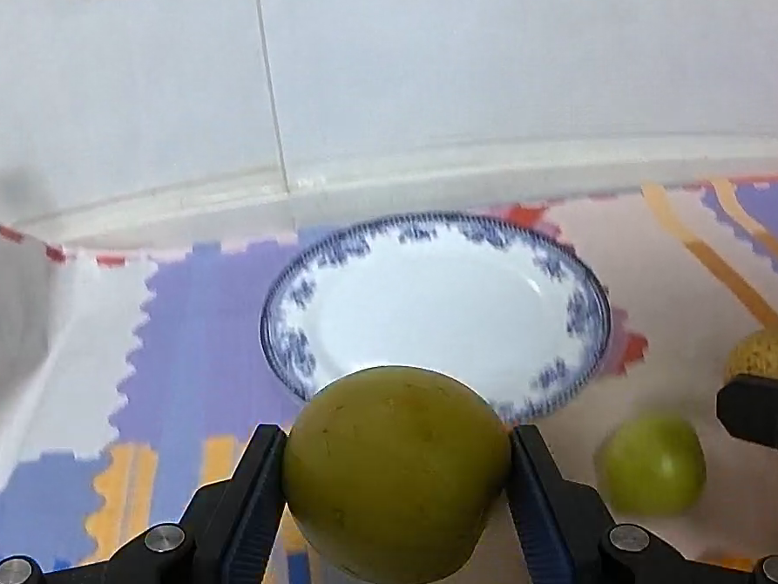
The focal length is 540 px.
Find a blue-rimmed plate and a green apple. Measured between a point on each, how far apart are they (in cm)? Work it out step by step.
Blue-rimmed plate: pixel (476, 300), depth ≈ 35.0 cm
Green apple: pixel (651, 465), depth ≈ 19.5 cm
Gap in the image plane ≈ 8.5 cm
Depth gap = 35.0 - 19.5 = 15.5 cm
Distance = √(gap in the image plane² + depth gap²) = √(8.5² + 15.5²) = 17.7 cm
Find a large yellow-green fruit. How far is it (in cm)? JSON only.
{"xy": [394, 477], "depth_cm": 9.3}
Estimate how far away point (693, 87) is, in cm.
41.0
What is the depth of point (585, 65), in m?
0.39
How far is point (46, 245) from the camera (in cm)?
34.7
